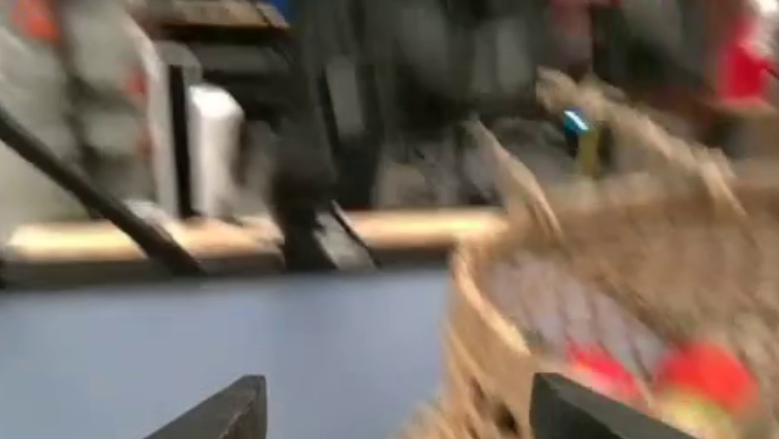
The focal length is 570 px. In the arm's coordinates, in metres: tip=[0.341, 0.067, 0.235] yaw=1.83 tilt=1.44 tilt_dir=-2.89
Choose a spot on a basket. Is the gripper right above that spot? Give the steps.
Basket: pixel (737, 254)
Going straight down, the gripper lands: below the picture
Offset right in the picture ≈ 0.255 m
Offset up in the picture ≈ 0.259 m
Picture right, in the arm's axes = (cos(yaw), sin(yaw)) = (cos(1.83), sin(1.83)) = (-0.256, 0.967)
Picture up, in the arm's axes = (-sin(yaw), cos(yaw)) = (-0.967, -0.256)
Move = offset right × picture right + offset up × picture up = 0.255 × (-0.256, 0.967) + 0.259 × (-0.967, -0.256) = (-0.316, 0.180) m
Goal = tip + move = (0.341, 0.067) + (-0.316, 0.180) = (0.025, 0.247) m
Distance to move = √((-0.316)² + 0.180²) = 0.364 m
Lined up (within 0.02 m)? 0.364 ≥ 0.02, so no
